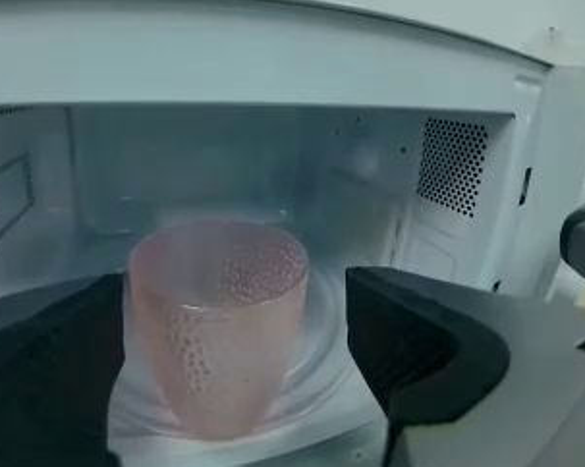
i need the depth for pixel column 24, row 2
(Unit: millimetres) 34 millimeters
i need the depth for pixel column 26, row 101
(Unit: millimetres) 48 millimeters
i need the depth for pixel column 37, row 253
(Unit: millimetres) 218 millimeters
i need the depth for pixel column 82, row 124
(Unit: millimetres) 246 millimeters
